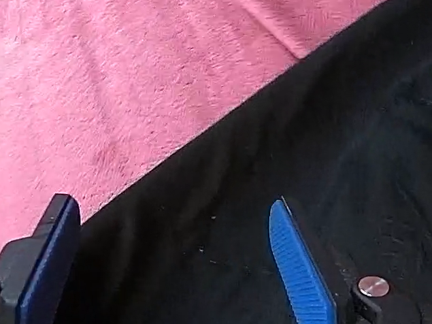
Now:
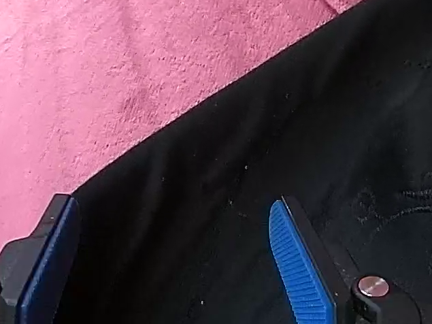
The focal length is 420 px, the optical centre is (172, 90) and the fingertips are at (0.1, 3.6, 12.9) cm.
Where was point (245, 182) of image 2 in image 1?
[215, 228]
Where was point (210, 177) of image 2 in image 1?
[180, 225]
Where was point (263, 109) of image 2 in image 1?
[226, 160]
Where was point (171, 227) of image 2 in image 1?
[145, 274]
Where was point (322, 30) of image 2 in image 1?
[283, 76]
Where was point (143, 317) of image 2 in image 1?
out of view
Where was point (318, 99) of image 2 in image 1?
[278, 146]
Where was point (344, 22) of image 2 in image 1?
[304, 66]
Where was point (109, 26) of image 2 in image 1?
[78, 78]
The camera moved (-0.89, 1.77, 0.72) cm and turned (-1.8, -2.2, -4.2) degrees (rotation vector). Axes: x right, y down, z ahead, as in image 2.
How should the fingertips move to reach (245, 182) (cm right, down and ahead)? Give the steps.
In image 1: (215, 228)
Lens distortion: too large to triangulate
Estimated depth ≈ 15.2 cm
Right of the camera = (x − centre x) × depth ÷ focal length = (245 − 172) × 15.2 ÷ 420 = 2.6 cm
Down from the camera = (y − centre y) × depth ÷ focal length = (182 − 90) × 15.2 ÷ 420 = 3.3 cm
From the fingertips = (right, down, depth) − fingertips = (2.6, 3.3, 15.2) − (0.1, 3.6, 12.9) = (2.5, -0.3, 2.3) cm
Between the fingers? no
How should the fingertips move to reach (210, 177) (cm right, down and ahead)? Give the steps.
In image 1: (180, 225)
Lens distortion: too large to triangulate
Estimated depth ≈ 15.7 cm
Right of the camera = (x − centre x) × depth ÷ focal length = (210 − 172) × 15.7 ÷ 420 = 1.4 cm
Down from the camera = (y − centre y) × depth ÷ focal length = (177 − 90) × 15.7 ÷ 420 = 3.3 cm
From the fingertips = (right, down, depth) − fingertips = (1.4, 3.3, 15.7) − (0.1, 3.6, 12.9) = (1.3, -0.3, 2.8) cm
Between the fingers? no
